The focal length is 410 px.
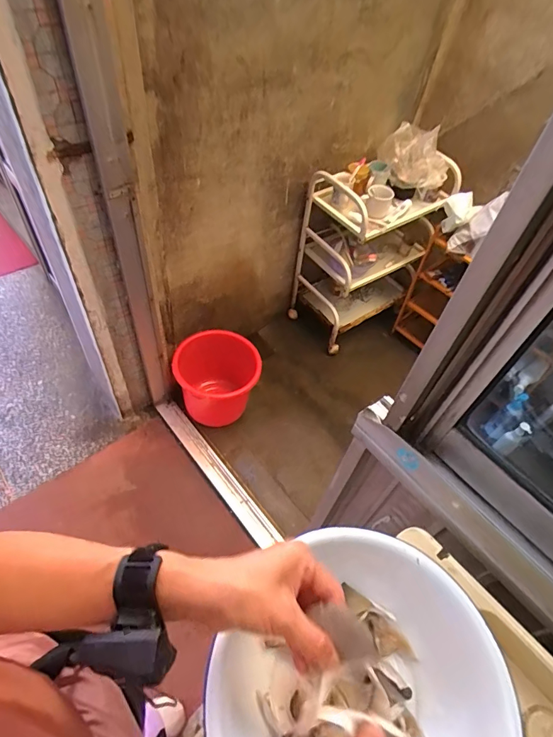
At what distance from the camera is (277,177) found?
4.961ft

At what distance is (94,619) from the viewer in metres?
0.345

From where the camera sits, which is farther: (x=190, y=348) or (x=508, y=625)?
(x=190, y=348)

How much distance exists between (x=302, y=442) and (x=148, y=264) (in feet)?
3.072

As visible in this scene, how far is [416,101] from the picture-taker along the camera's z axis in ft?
5.610

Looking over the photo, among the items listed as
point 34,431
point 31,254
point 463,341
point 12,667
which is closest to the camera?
point 12,667

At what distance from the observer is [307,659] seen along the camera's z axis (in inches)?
12.78

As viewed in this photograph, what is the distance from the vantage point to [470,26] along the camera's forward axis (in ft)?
4.693

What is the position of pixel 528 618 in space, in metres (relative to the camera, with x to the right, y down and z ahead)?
(0.371, 0.369, 0.602)

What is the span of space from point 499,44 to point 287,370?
1.489 m

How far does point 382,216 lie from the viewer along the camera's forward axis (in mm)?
1595

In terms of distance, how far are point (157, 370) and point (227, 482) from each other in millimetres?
505

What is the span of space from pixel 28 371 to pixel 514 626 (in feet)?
6.154

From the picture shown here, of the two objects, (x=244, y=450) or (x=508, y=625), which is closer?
(x=508, y=625)

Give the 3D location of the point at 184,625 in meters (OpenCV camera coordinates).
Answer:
(-0.287, 0.801, 1.273)

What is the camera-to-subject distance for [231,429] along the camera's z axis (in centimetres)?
171.1

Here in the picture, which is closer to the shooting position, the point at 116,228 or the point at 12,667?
the point at 12,667

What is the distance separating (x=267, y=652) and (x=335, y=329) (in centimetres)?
159.6

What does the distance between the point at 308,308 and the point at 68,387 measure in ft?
3.828

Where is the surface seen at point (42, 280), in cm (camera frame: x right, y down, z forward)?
(-117.3, -44.1, 205.1)

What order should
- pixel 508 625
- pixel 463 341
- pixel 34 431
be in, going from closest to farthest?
1. pixel 463 341
2. pixel 508 625
3. pixel 34 431

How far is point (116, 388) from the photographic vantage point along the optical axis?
5.001 feet

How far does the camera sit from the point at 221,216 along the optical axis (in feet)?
4.798
